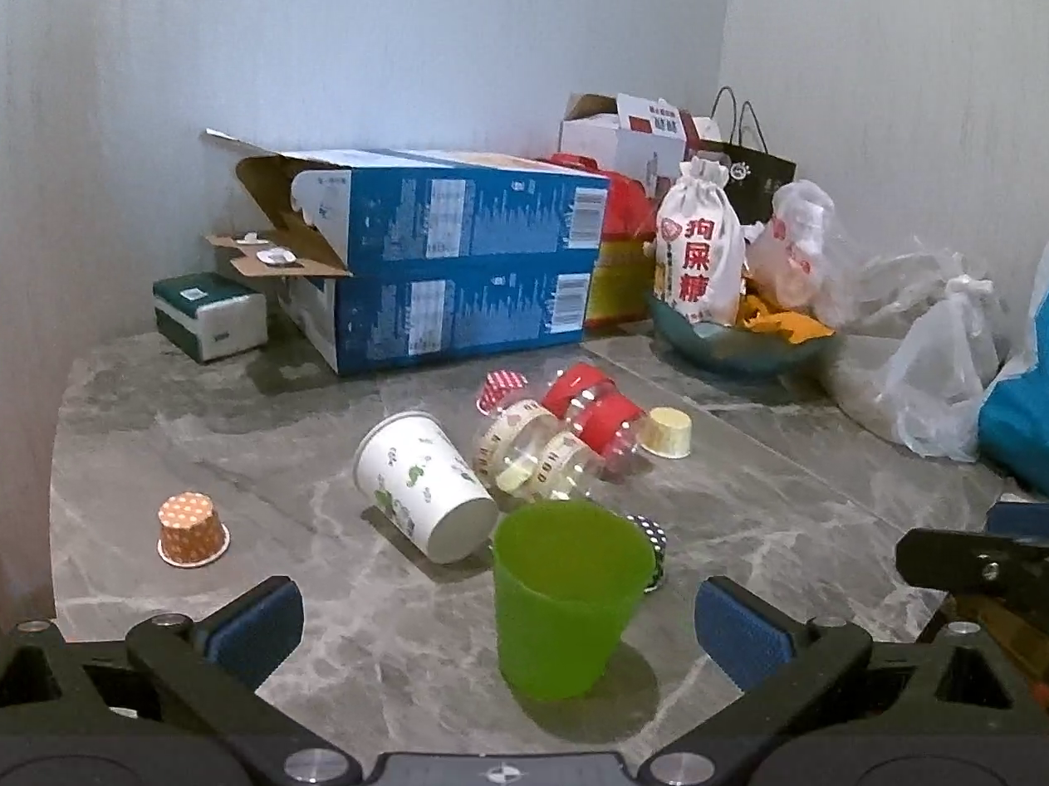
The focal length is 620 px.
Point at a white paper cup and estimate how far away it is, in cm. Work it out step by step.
Location: (424, 484)
Edges: (392, 522), (460, 454)
Apparent span = sqrt((460 - 392)^2 + (522 - 454)^2) = 96 px
Actual span: about 5.8 cm
Depth = focal length * actual span / apparent span = 620 * 5.8 / 96 = 37.5 cm
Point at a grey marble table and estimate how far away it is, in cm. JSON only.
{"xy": [332, 650], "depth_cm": 30.2}
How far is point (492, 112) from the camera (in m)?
0.796
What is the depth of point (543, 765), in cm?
6.1
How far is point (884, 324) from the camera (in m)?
0.634
